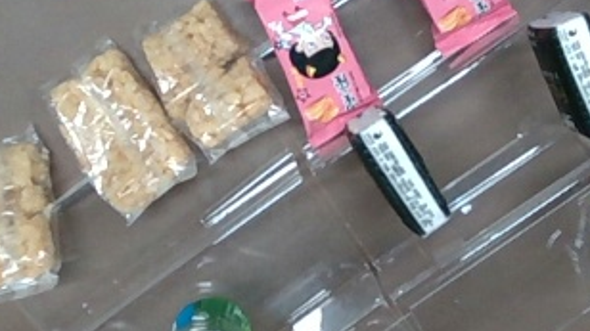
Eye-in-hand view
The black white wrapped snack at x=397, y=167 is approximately 0.030 m in width.
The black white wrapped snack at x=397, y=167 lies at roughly 0.425 m from the camera.
